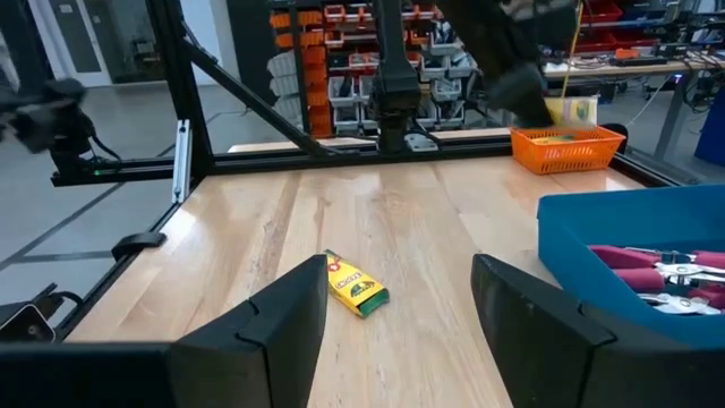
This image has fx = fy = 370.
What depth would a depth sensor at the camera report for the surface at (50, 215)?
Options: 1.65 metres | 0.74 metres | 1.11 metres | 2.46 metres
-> 2.46 metres
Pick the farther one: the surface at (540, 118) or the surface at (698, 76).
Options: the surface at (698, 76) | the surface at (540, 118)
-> the surface at (698, 76)
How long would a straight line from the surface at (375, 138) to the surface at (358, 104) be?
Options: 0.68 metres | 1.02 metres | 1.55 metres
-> 1.55 metres
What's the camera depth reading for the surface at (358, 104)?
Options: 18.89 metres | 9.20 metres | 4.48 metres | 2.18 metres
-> 2.18 metres
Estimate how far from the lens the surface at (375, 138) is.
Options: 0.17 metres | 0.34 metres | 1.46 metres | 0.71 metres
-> 0.71 metres
